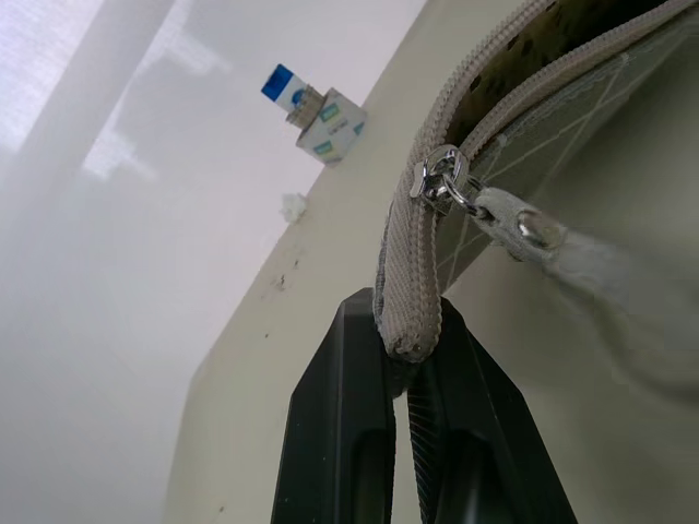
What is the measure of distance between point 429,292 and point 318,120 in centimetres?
51.2

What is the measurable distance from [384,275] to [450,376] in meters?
0.02

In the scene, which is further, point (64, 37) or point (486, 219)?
point (64, 37)

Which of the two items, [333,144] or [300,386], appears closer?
[300,386]

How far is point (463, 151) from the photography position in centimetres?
7.8

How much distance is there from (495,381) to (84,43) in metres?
0.81

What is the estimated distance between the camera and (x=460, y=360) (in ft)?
0.21

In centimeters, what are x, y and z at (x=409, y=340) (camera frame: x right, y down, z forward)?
(0.9, 1.1, 6.5)

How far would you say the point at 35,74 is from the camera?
0.66 meters

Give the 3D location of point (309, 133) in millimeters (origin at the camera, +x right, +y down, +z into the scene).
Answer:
(-50, -167, 552)

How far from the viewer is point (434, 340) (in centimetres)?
6.6

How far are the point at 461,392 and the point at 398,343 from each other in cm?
1.1

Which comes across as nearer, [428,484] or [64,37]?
[428,484]

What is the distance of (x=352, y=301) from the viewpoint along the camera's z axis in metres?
0.08

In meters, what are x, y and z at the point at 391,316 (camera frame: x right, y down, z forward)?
(0.007, 0.008, 0.067)

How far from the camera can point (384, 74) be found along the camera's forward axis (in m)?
0.60

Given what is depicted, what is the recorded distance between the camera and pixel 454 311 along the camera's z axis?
74mm

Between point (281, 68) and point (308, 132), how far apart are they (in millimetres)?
83

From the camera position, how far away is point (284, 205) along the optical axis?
0.61m

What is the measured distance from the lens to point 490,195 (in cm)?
7.4

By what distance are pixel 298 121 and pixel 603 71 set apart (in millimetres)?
495
